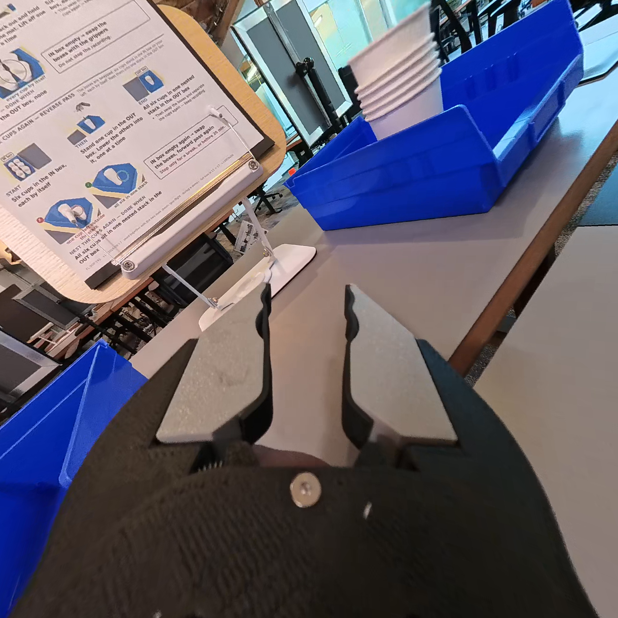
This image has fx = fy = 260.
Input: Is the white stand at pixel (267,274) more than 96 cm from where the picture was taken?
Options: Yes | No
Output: No
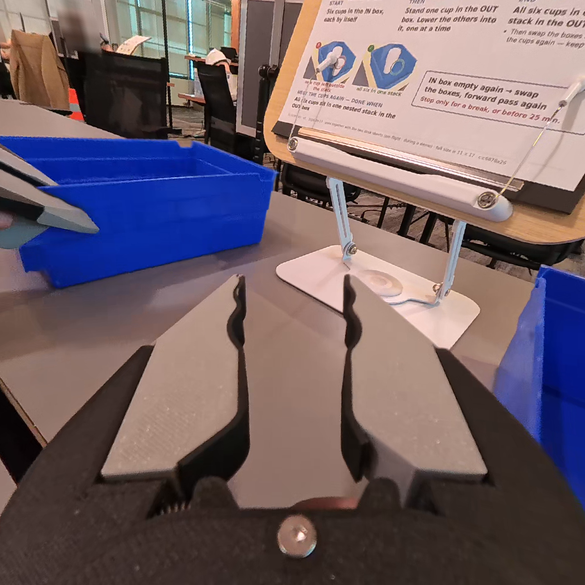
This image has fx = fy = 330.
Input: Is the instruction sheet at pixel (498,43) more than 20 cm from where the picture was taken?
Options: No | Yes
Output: Yes
